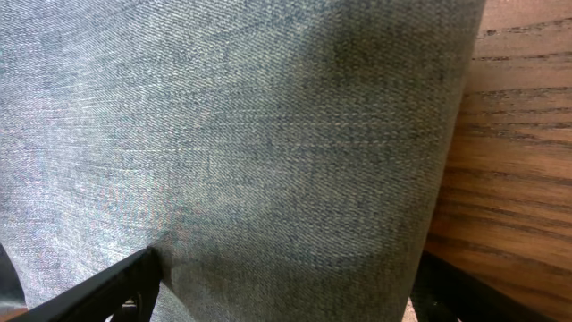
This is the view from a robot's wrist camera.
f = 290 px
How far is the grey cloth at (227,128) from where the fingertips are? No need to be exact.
Roughly 5 centimetres
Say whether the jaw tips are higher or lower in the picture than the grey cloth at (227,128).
Lower
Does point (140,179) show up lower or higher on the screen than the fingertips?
Higher
